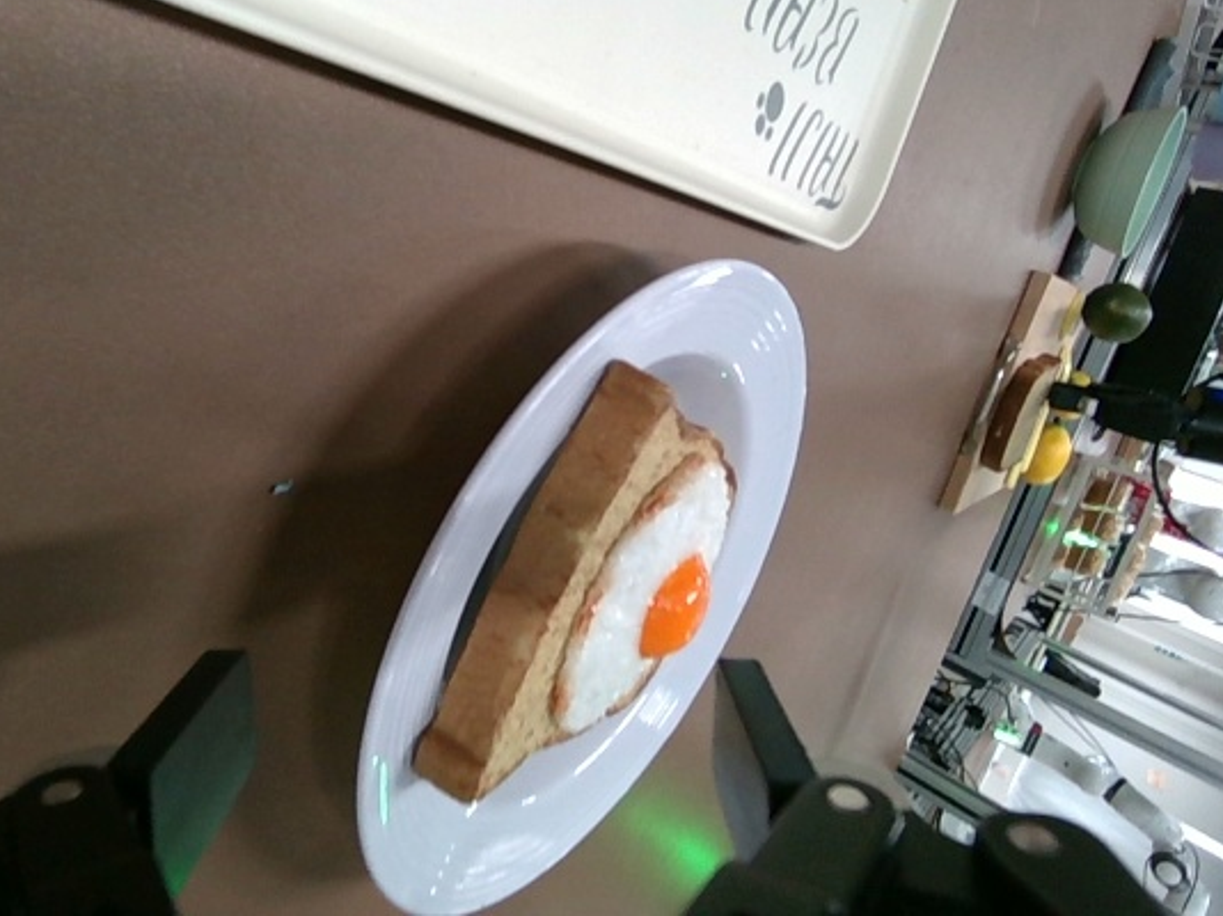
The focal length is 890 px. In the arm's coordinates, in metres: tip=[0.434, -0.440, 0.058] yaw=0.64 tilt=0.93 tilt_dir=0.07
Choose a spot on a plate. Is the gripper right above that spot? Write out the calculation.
Plate: at (488, 834)
Where the gripper would land: (270, 552)
Error right in the image ≈ 0.035 m
Error up in the image ≈ -0.125 m
Image right, in the arm's axes = (cos(yaw), sin(yaw)) = (cos(0.64), sin(0.64)) = (0.802, 0.597)
Image up, in the arm's axes = (-sin(yaw), cos(yaw)) = (-0.597, 0.802)
Move = error right × image right + error up × image up = 0.035 × (0.802, 0.597) + (-0.125) × (-0.597, 0.802) = (0.103, -0.079) m
New position = tip + move = (0.434, -0.440) + (0.103, -0.079) = (0.537, -0.519) m
Length of the move = √(0.103² + (-0.079)²) = 0.130 m
Lined up (within 0.02 m)? 0.130 ≥ 0.02, so no
